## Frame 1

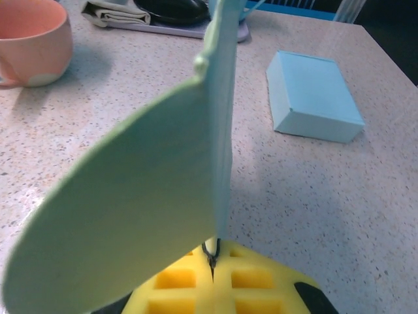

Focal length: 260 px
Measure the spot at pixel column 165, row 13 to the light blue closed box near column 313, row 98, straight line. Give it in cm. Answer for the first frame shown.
~31.6 centimetres.

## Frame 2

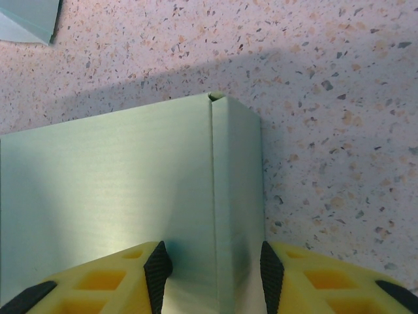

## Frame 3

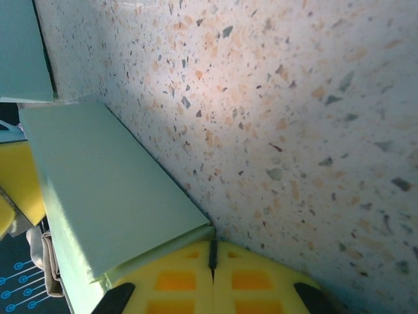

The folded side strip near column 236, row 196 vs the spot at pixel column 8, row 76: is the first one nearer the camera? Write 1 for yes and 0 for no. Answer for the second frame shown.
1

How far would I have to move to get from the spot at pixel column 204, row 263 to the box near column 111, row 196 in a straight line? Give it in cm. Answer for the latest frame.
~4.2 centimetres.

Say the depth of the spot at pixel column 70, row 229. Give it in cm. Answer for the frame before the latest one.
~11.9 centimetres.

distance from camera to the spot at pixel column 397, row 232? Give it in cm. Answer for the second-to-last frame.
~9.2 centimetres.

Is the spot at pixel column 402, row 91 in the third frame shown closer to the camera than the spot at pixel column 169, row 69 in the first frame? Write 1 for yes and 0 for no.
1

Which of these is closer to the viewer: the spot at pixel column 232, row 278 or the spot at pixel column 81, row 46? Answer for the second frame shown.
The spot at pixel column 232, row 278.

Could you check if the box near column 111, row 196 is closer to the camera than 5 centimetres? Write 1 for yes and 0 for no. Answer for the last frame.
0

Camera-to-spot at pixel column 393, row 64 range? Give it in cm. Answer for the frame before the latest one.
~9.4 centimetres.

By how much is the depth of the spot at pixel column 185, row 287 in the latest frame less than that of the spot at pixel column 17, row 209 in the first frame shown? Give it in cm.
17.1 centimetres.

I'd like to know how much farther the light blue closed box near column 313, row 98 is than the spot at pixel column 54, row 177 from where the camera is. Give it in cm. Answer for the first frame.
~8.5 centimetres.

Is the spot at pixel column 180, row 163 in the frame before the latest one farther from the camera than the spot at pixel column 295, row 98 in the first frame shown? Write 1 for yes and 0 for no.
0

